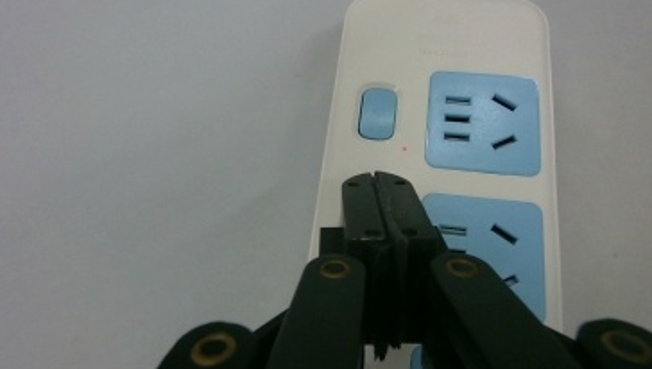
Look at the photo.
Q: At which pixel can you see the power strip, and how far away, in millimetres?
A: (x=445, y=63), 126 millimetres
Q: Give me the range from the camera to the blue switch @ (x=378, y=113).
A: 124 millimetres
